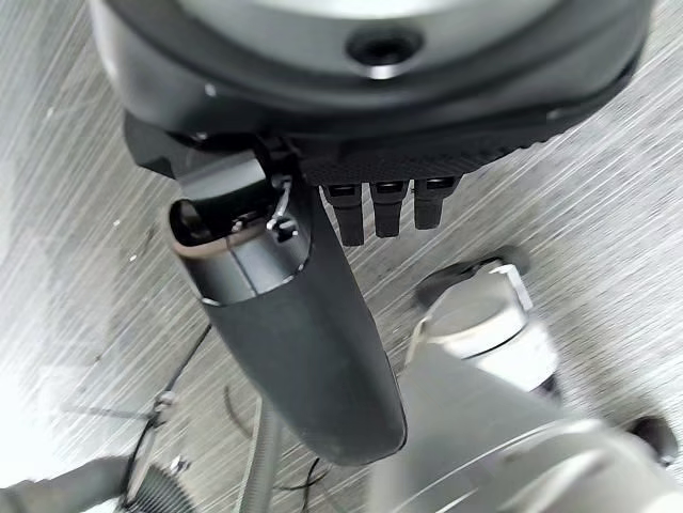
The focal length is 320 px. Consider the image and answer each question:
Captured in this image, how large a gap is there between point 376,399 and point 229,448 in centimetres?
105.1

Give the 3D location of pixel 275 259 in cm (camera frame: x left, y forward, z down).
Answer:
(1.3, 6.3, -0.2)

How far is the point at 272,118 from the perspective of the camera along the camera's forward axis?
5.2 cm

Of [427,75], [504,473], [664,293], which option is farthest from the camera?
[664,293]

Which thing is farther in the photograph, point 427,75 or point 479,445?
point 479,445

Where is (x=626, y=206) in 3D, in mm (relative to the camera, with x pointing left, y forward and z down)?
(-459, 509, -100)

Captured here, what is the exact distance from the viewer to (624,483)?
0.135 meters

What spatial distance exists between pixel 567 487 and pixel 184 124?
0.196 meters

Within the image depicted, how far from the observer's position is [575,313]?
0.565m

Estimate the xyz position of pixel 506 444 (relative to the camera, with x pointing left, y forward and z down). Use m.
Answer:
(-0.089, 0.171, 0.093)

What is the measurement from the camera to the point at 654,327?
0.531 m

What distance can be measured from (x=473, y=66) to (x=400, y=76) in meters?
0.010

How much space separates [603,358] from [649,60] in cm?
48.4

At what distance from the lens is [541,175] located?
538 mm

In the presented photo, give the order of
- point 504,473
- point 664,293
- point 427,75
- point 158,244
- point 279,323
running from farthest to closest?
point 158,244, point 664,293, point 504,473, point 279,323, point 427,75

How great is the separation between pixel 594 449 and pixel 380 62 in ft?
0.629

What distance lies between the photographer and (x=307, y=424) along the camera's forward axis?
0.083 metres

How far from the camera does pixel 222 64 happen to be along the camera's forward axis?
1.74 inches

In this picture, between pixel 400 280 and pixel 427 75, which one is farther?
pixel 400 280

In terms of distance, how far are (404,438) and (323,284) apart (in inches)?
2.51

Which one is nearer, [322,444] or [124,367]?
[322,444]

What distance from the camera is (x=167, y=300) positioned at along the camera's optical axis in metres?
0.965

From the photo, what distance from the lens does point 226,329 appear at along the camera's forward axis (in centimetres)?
6.9
